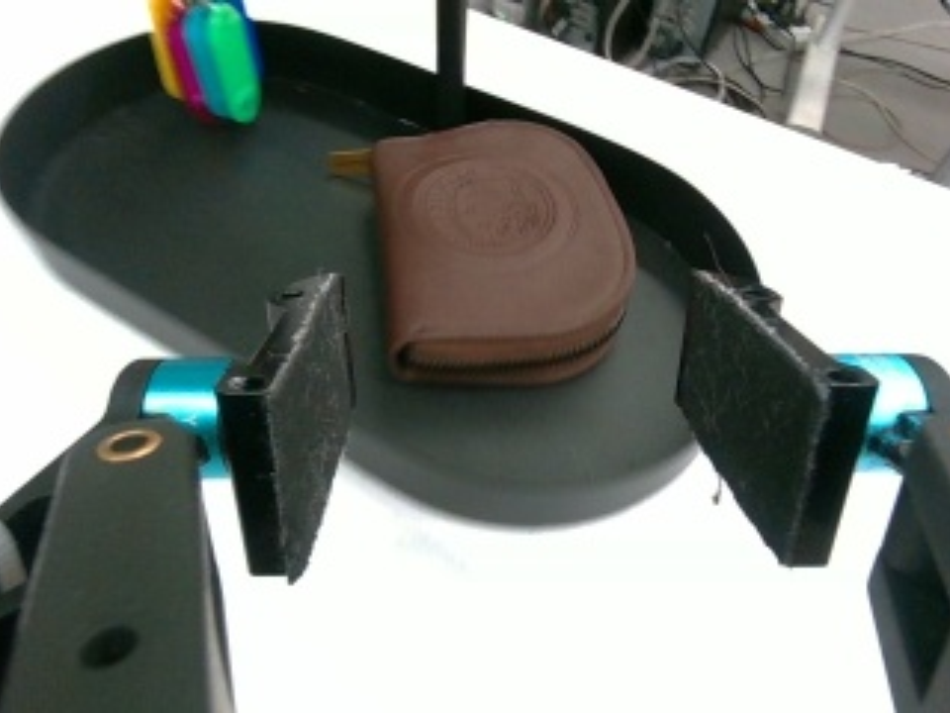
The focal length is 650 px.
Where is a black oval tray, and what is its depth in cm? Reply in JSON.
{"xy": [105, 191], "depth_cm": 26.9}
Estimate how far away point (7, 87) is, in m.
0.31
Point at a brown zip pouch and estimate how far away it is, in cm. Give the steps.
Location: (506, 248)
Edges: (381, 266), (630, 242)
Size in pixels = sqrt((630 - 381)**2 + (266 - 242)**2) = 250 px
True size ~ 8.3 cm
Depth = focal length * true size / size in pixels = 650 * 8.3 / 250 = 21.6 cm
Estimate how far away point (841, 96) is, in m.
1.46
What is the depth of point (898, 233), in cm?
27.0
